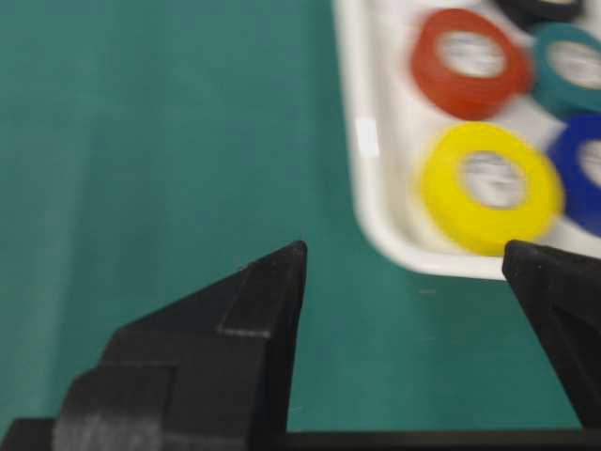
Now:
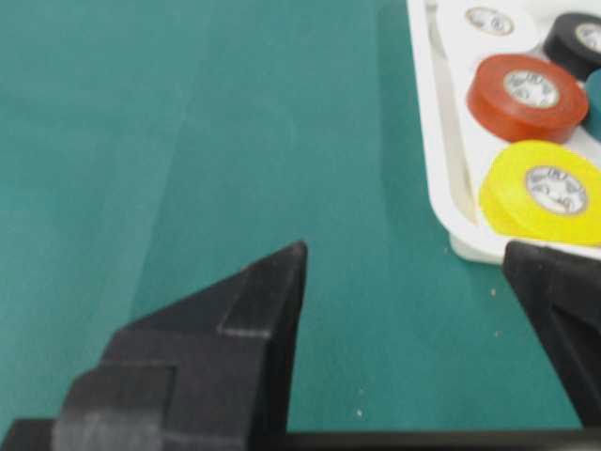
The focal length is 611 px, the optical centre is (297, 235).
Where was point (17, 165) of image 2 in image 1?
out of view
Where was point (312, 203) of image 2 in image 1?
[239, 206]
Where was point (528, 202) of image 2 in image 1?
[462, 196]
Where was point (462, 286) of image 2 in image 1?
[396, 290]
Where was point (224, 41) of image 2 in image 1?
out of view
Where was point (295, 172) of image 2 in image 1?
[219, 169]
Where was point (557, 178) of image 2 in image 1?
[495, 165]
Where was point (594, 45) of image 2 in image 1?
out of view
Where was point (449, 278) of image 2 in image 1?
[382, 283]
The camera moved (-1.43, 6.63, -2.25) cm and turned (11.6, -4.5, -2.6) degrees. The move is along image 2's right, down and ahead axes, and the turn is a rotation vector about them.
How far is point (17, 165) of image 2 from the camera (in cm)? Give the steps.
In image 1: out of view, so can't triangulate
Depth by eye ≈ 32.3 cm
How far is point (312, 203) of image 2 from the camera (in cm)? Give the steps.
In image 1: (239, 206)
Lens distortion: small
Corrected for the turn = (239, 206) rotated by (-11.6, 4.5, 2.6) degrees = (286, 329)
Parallax in y = 329 - 203 = 126 px
Pixels from centre = 329 - 235 = 94 px
Depth = (focal length × move down - pixels from centre × move ahead) / parallax = (611 × 6.63 - 94 × (-2.25)) / 126 = (4050.93 - (-211.5)) / 126 = 4262.43 / 126 = 33.8 cm
